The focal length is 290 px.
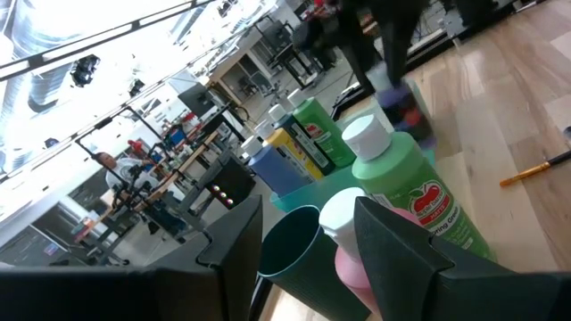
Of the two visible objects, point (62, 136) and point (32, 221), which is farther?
point (62, 136)

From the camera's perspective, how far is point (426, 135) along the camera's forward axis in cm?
42.1

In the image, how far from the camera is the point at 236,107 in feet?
15.348

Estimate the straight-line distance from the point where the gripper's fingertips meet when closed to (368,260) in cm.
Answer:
2.6

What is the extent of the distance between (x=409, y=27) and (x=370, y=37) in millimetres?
47

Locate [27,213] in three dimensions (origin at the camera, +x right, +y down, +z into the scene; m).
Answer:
(-3.005, 0.576, 3.297)

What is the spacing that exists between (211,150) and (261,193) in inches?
31.44

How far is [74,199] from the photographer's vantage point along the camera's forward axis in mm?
3528

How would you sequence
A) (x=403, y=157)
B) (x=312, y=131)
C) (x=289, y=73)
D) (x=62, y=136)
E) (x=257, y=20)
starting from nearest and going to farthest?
(x=403, y=157), (x=312, y=131), (x=62, y=136), (x=257, y=20), (x=289, y=73)

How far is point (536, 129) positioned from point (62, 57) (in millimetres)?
3388

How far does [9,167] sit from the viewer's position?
3268 mm

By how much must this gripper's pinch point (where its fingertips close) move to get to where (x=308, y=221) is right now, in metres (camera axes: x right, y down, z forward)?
(0.011, 0.041, 0.189)

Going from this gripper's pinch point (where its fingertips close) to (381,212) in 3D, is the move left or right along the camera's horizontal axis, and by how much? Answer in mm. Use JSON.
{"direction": "right", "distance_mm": 19}

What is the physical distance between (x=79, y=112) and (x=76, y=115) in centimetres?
5.4

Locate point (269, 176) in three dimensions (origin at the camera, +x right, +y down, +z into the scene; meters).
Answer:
(-0.027, 0.021, 0.447)

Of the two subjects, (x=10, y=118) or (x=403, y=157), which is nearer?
(x=403, y=157)

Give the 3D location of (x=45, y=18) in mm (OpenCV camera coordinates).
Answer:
(-2162, -1302, 2559)

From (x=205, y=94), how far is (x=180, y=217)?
1506mm

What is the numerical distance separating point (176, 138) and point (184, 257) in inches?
138.93

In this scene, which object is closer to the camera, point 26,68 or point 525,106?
point 525,106

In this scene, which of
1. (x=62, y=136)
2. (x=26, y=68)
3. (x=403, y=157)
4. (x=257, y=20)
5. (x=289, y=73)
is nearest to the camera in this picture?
(x=403, y=157)

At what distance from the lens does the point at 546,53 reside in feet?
1.253

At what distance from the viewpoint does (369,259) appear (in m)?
0.091

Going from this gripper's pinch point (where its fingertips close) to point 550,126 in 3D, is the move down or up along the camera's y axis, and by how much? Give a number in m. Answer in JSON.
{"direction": "up", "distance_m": 0.058}

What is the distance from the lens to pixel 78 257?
11.299 ft

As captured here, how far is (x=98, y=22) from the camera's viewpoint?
284.6 cm

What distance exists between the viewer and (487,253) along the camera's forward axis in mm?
227
